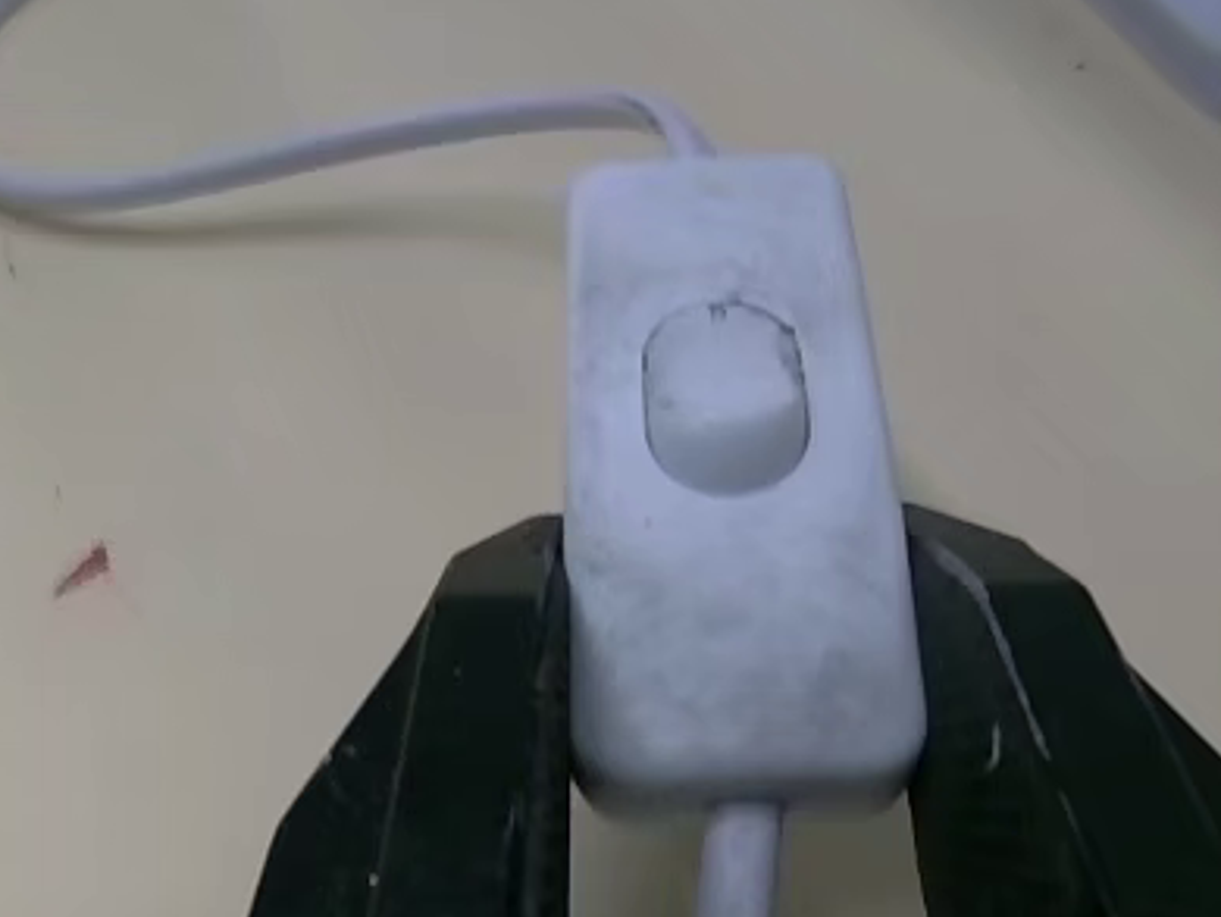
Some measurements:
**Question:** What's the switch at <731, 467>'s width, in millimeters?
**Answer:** 11 mm.

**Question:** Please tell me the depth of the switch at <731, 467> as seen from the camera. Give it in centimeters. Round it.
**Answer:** 9 cm.

